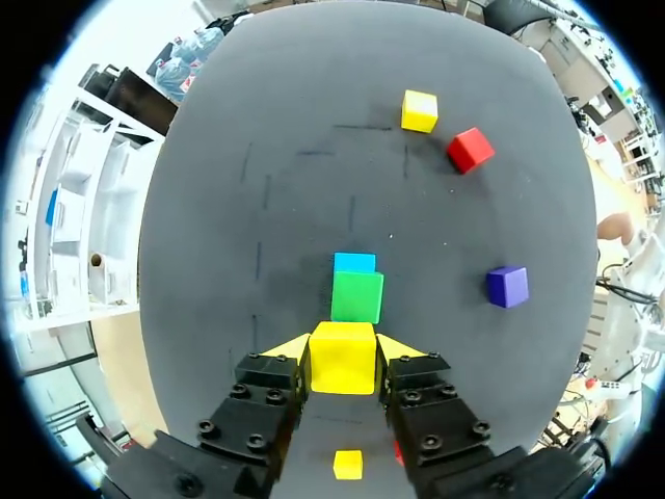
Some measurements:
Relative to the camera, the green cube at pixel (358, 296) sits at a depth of 12.9cm.
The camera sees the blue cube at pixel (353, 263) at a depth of 15.9cm.
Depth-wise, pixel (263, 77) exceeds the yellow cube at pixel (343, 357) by 11.0cm.
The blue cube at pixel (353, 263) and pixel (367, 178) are 8.3cm apart.
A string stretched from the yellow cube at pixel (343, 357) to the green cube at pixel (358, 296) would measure 4.1cm.
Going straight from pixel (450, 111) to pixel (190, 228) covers 32.1cm.
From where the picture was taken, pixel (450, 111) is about 18.3cm away.
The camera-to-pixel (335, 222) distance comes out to 19.1cm.
